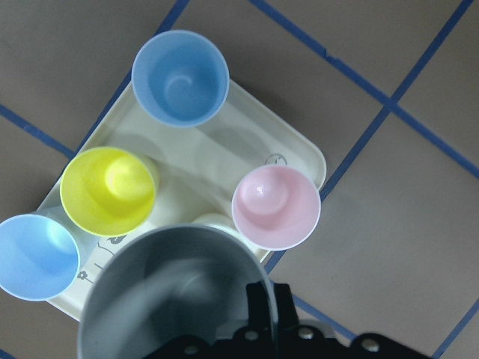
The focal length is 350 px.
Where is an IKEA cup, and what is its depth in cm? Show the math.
Pixel: (107, 185)
Edges: (60, 191), (156, 191)
Apparent size = 156 - 60 = 96 px
Physical size ≈ 8.0 cm
Depth = focal length * physical size / apparent size = 350 * 8.0 / 96 = 29.2 cm
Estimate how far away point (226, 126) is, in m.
0.34
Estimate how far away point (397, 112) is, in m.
0.36
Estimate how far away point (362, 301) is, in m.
0.39
